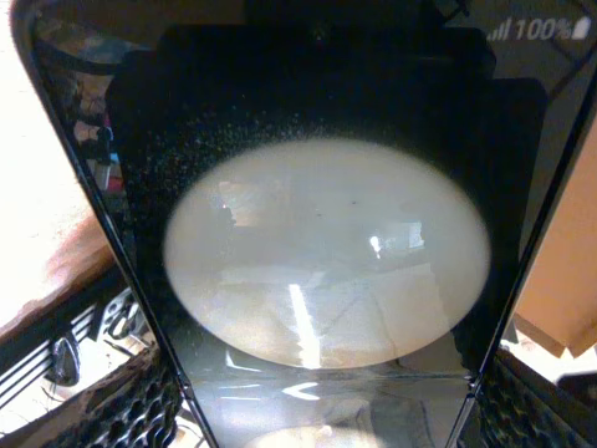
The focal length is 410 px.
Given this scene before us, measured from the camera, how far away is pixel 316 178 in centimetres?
6.3

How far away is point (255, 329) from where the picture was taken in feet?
0.273

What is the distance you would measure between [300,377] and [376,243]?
0.135 feet

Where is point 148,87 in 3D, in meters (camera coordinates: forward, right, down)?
(0.058, -0.020, -0.019)

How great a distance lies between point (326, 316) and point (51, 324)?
0.342m

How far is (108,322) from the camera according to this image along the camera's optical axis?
399 millimetres

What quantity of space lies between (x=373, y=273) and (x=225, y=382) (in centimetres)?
4.6

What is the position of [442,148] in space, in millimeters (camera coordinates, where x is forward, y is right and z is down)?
(59, 22, -11)

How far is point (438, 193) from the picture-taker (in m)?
0.063

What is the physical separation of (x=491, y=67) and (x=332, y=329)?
0.055m

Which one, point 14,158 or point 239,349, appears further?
point 14,158

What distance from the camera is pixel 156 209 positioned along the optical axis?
68 mm

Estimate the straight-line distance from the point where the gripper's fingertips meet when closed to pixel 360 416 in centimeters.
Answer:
1.7

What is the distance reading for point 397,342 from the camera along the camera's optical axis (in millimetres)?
83

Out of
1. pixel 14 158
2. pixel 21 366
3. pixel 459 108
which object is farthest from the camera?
pixel 21 366

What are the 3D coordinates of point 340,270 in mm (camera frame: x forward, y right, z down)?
(73, 8, 8)

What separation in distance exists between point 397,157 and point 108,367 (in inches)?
17.74

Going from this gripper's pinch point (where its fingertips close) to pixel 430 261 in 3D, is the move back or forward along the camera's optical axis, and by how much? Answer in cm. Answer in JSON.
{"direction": "back", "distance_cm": 2.4}

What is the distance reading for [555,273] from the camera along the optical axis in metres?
0.813

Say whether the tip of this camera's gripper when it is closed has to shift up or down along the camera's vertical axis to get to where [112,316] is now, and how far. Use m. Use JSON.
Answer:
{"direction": "down", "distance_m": 0.054}

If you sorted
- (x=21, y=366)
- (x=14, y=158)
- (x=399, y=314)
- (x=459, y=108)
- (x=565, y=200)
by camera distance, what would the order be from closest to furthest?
(x=459, y=108) < (x=399, y=314) < (x=14, y=158) < (x=21, y=366) < (x=565, y=200)

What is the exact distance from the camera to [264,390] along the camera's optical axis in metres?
0.095

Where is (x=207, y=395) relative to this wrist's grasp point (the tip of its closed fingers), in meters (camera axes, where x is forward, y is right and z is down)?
(0.002, -0.030, 0.006)

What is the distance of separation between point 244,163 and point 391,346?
0.162 feet

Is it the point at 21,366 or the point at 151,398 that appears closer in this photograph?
the point at 151,398

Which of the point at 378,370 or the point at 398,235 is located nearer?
the point at 398,235

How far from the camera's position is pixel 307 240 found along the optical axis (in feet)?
0.229
